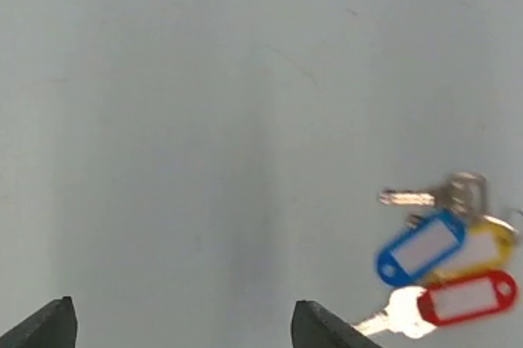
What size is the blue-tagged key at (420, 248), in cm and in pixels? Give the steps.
Actual size ≈ 4.8 cm
Endpoints: (382, 278), (458, 220)
Size in the image = √((458 − 382)² + (278 − 220)²) = 96 px
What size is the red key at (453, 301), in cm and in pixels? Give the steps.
Actual size ≈ 5.0 cm
Endpoints: (418, 310), (517, 286)
Size in the image = √((517 − 418)² + (310 − 286)²) = 102 px
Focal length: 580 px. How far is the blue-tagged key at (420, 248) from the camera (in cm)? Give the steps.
Depth = focal length × actual size ÷ size in the image = 580 × 4.8 ÷ 96 = 29.0 cm
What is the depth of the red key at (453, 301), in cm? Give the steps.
Depth = focal length × actual size ÷ size in the image = 580 × 5.0 ÷ 102 = 28.4 cm
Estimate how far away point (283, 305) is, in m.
0.31
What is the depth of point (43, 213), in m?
0.34
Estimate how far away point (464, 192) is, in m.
0.30
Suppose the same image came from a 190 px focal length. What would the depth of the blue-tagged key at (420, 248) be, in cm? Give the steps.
Depth = focal length × actual size ÷ size in the image = 190 × 4.8 ÷ 96 = 9.5 cm
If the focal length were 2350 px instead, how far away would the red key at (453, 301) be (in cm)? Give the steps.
Depth = focal length × actual size ÷ size in the image = 2350 × 5.0 ÷ 102 = 115.2 cm
